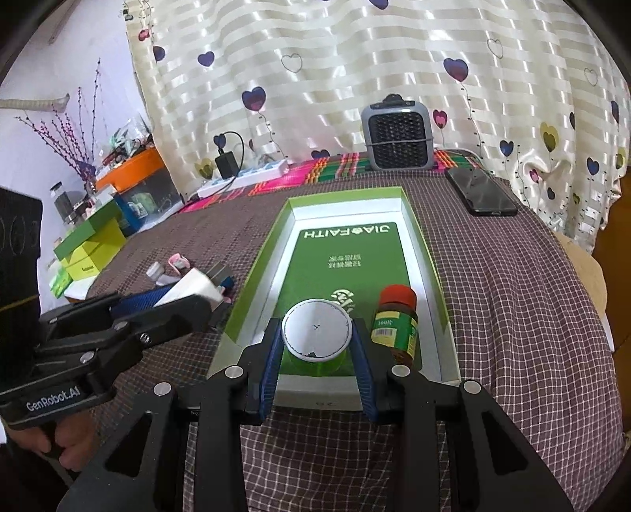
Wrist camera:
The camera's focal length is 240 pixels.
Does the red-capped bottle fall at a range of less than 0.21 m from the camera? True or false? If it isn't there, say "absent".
True.
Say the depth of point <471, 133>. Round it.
0.42 m.
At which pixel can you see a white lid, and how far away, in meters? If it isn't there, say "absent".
<317, 329>, 0.11 m
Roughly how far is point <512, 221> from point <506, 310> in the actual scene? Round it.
0.15 m.
